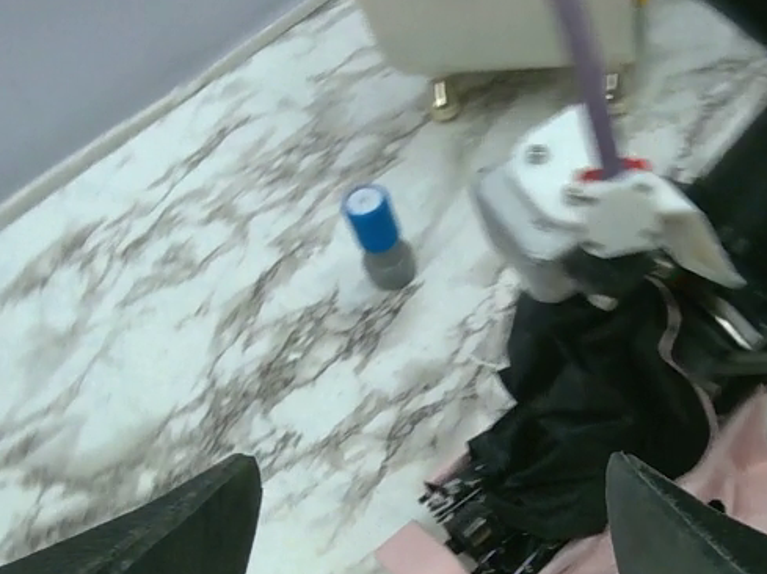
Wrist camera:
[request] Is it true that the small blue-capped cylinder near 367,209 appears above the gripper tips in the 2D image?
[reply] Yes.
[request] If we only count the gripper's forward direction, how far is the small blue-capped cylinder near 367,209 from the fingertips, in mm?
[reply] 241 mm.
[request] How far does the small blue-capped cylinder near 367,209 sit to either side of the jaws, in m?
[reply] 0.046 m to the left.
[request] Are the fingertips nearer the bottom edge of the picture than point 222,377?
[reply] Yes.
